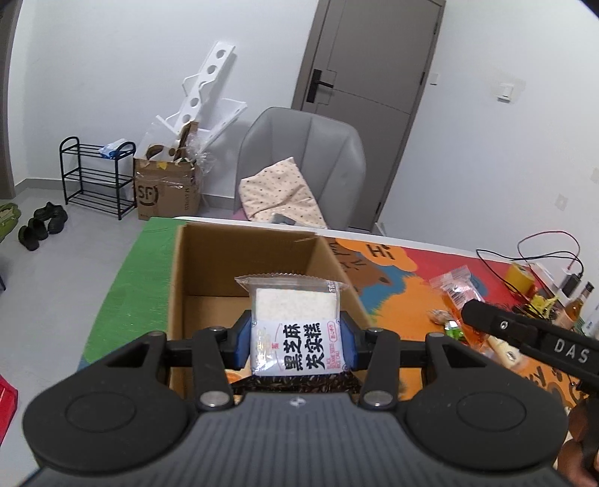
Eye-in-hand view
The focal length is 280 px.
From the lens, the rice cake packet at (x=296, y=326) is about 13cm away.
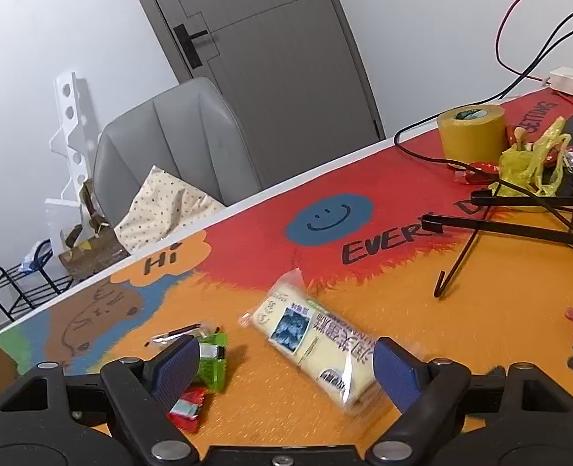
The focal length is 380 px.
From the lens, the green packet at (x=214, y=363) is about 26cm away.
